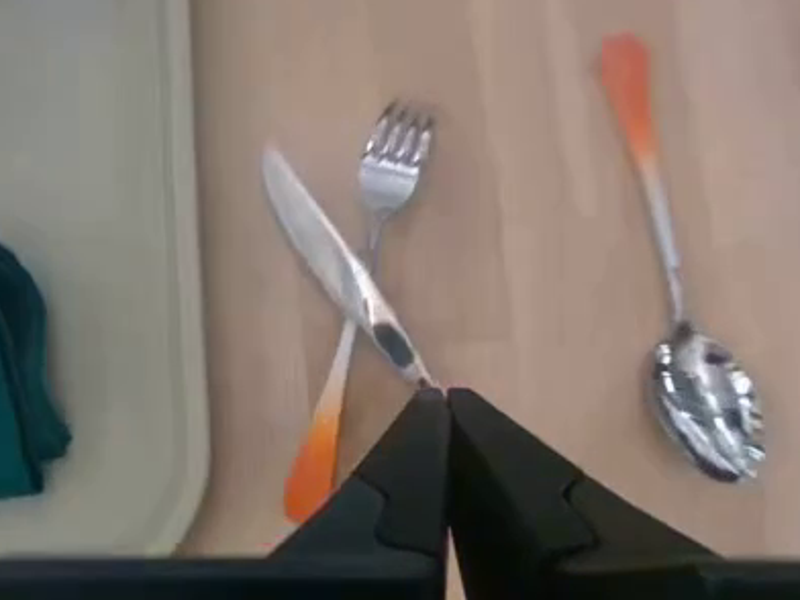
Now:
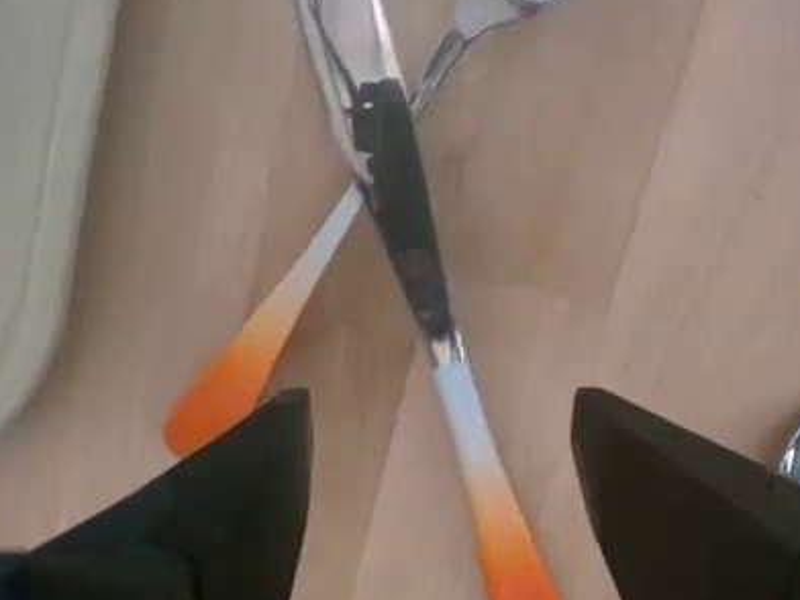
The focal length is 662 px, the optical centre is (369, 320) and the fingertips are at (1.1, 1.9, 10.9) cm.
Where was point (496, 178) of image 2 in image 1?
[423, 292]
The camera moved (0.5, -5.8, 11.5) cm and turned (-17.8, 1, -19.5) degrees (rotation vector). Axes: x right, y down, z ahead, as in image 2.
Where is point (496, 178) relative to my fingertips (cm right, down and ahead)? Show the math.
Match in image 1: (423, 292)
Lens distortion: small
With the camera's turn undone = (423, 292) rotated by (17.8, -1, 19.5) degrees = (457, 100)
Disparity in y = 100 - 178 = -78 px
Pixels from centre = 100 - 320 = -220 px
Depth = (focal length * move down - pixels from centre * move ahead) / disparity = (662 * (-5.8) - (-220) * 11.5) / (-78) = (-3839.6 - (-2530)) / (-78) = -1309.6 / (-78) = 16.8 cm
Right of the camera = (x - centre x) * depth / focal length = (496 - 369) * 16.8 / 662 = 3.2 cm
Down from the camera = (y - centre y) * depth / focal length = (178 - 320) * 16.8 / 662 = -3.6 cm
Offset = (right, down, depth) - fingertips = (3.2, -3.6, 16.8) - (1.1, 1.9, 10.9) = (2.1, -5.5, 5.9) cm
Would the fingertips close on that exact spot? no
